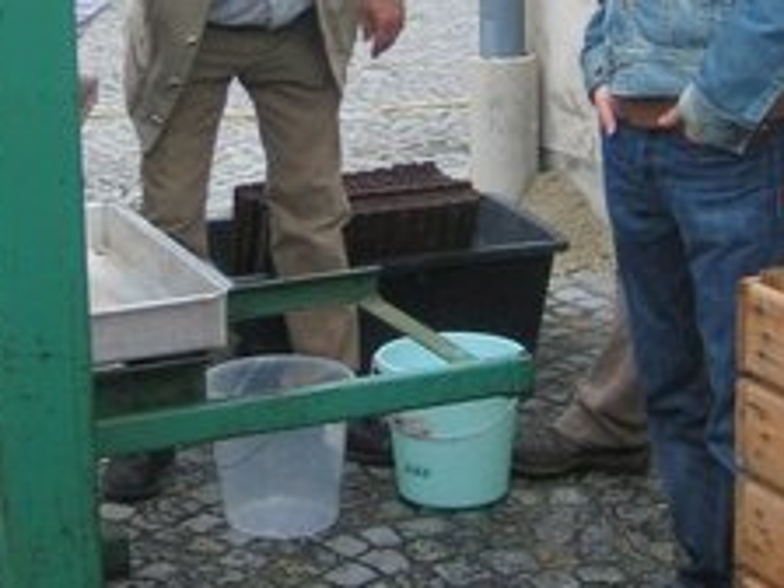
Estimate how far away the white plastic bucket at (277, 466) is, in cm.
411.7
